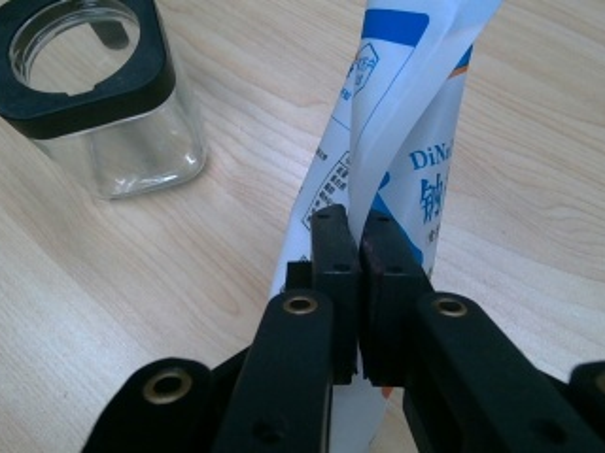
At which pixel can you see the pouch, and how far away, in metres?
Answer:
column 397, row 123, 0.092 m
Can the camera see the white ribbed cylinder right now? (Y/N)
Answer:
N
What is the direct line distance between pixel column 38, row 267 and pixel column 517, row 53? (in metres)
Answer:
roughly 0.319 m
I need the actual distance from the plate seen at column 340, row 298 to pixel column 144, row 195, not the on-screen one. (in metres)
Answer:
No plate in view, so I can't say.
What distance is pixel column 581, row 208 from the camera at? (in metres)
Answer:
roughly 0.222 m
